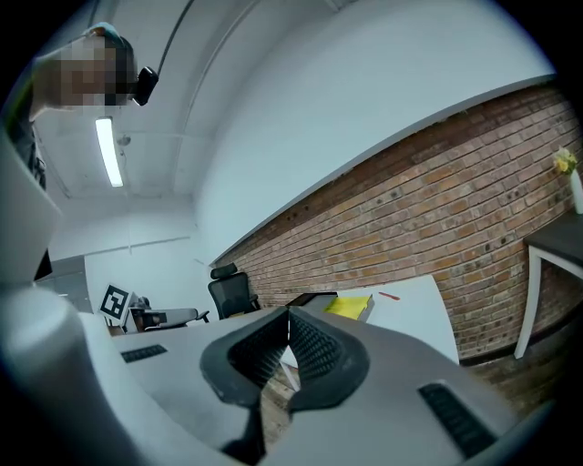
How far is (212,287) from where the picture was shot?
1.517m

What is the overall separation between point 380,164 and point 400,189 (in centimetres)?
17.2

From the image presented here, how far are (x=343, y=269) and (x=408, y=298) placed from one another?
423 mm

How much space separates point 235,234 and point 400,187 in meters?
1.471

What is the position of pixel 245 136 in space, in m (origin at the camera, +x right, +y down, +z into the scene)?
(-0.440, -0.958, 1.102)

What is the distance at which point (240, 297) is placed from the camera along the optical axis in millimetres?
1523

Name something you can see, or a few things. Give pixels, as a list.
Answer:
- ceiling tube (107, 150)

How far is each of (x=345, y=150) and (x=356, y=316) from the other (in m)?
0.767

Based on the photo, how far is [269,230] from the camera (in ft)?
4.176

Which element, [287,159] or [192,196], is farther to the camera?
[192,196]

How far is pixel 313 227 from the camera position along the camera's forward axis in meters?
0.948

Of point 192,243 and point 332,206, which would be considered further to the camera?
point 192,243

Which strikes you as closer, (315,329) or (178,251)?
(315,329)

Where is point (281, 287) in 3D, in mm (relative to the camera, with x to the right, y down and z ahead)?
(-103, 474, 1268)

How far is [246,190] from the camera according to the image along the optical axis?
3.910 feet

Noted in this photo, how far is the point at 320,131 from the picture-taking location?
654 mm

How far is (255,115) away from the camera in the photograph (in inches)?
38.37

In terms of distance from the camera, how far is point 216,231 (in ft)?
6.030
